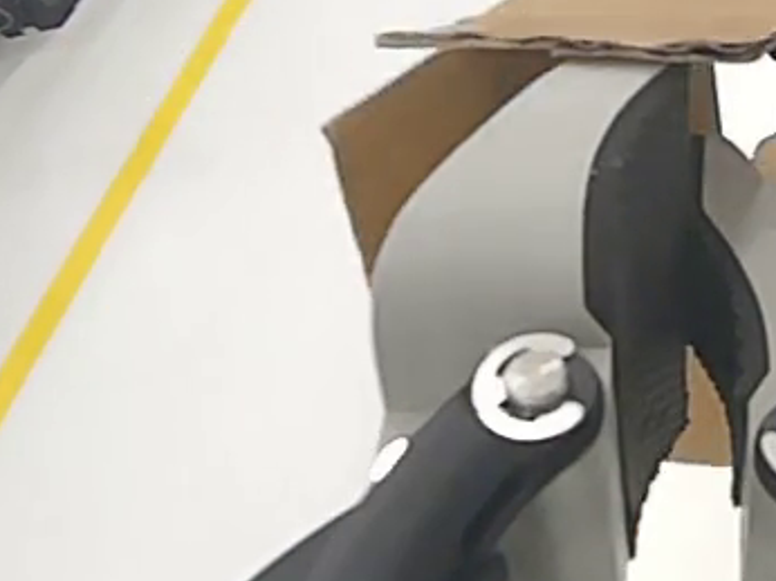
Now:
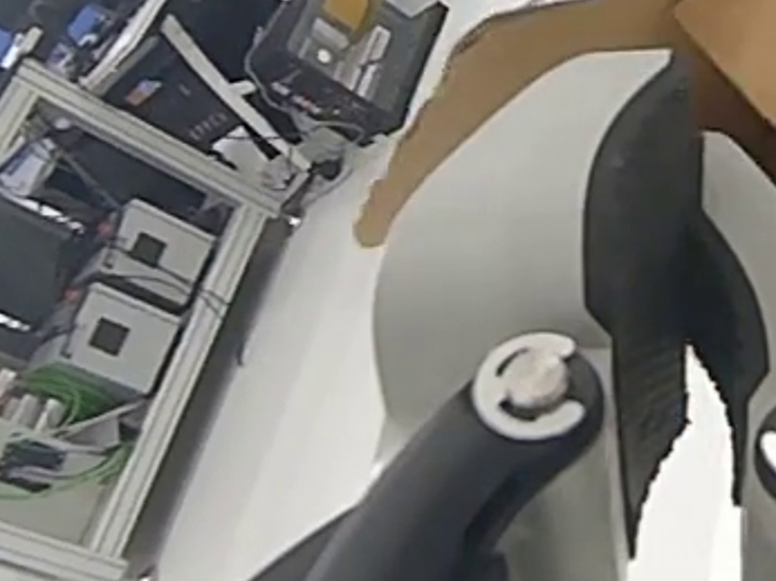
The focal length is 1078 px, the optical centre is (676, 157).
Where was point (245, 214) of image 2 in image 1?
out of view
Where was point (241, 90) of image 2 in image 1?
out of view
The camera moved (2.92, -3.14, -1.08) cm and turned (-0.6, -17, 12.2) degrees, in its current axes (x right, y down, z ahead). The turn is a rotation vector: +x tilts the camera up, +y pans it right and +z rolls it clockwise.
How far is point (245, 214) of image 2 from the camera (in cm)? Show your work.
In image 1: out of view, so can't triangulate
Estimated depth ~ 321.9 cm
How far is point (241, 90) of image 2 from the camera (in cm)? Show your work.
In image 1: out of view, so can't triangulate
Estimated depth ~ 319.4 cm
